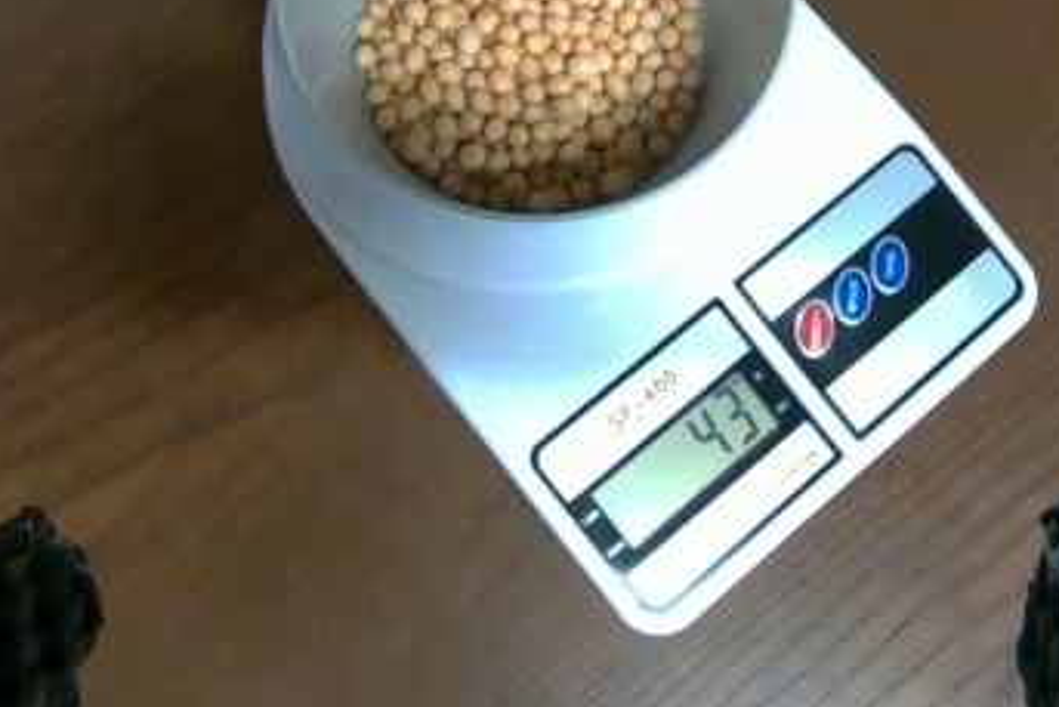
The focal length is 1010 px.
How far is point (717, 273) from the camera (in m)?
0.277
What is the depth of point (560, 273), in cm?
23.5
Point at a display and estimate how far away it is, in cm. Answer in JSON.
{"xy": [727, 424], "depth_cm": 27.1}
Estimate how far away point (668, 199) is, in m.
0.219
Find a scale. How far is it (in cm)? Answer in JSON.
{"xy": [693, 347], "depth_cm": 27.3}
